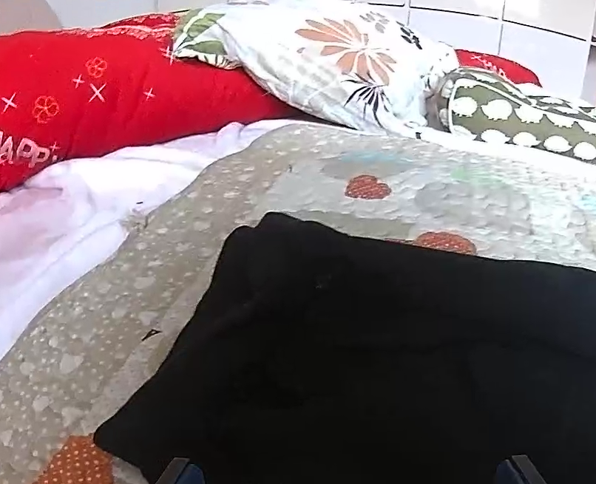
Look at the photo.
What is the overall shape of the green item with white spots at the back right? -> Long and rounded, like a bolster
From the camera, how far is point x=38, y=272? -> Around 38.4 centimeters.
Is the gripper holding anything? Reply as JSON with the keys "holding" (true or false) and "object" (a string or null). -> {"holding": false, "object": null}
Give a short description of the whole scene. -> A black piece of cloth lies on a patterned, quilted cover spread over what looks like a bed. Behind it are several colourful pillows or bundles of bedding, in red, white with flowers, and green with white spots. A pale tiled wall is visible at the back.
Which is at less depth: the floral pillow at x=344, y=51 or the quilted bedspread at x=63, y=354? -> The quilted bedspread.
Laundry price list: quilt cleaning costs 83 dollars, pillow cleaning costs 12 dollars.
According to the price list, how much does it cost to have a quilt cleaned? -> Cleaning a quilt costs 83 dollars.
